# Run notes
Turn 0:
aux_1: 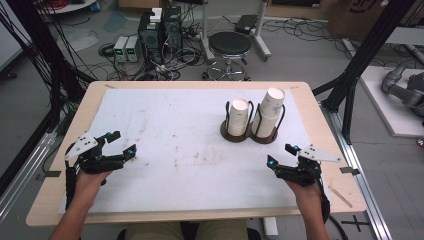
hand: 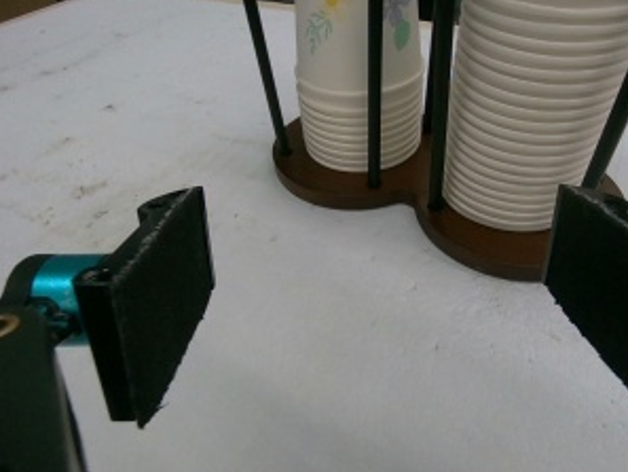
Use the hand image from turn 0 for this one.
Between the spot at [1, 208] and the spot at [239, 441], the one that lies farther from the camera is the spot at [1, 208].
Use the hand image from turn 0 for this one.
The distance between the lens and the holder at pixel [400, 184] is 252 millimetres.
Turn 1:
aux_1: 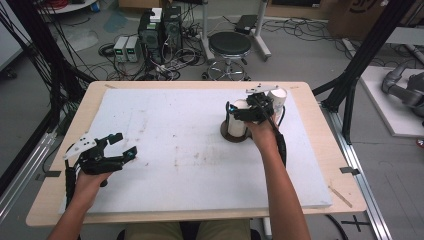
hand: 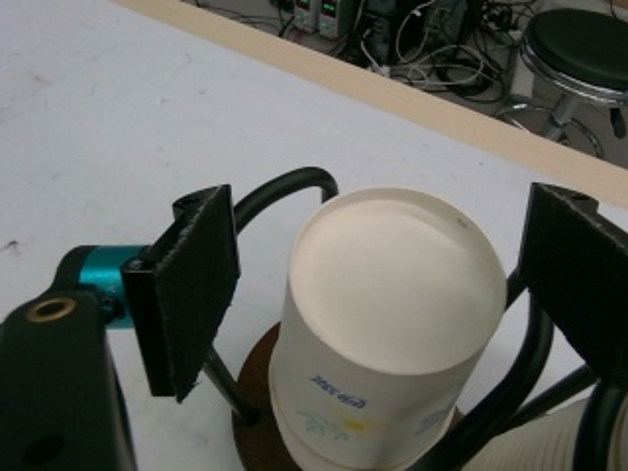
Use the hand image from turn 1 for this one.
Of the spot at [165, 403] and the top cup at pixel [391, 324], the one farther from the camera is the spot at [165, 403].
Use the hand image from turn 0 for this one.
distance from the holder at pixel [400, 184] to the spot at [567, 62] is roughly 108 millimetres
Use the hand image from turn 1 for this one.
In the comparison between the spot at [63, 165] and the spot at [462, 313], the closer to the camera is the spot at [462, 313].
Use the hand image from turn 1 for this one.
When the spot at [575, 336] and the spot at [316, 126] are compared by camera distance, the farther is the spot at [316, 126].
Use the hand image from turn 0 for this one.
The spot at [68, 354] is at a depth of 209 millimetres.
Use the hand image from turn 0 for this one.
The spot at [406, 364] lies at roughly 185 millimetres from the camera.
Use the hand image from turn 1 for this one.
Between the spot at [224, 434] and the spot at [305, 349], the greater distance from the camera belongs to the spot at [224, 434].
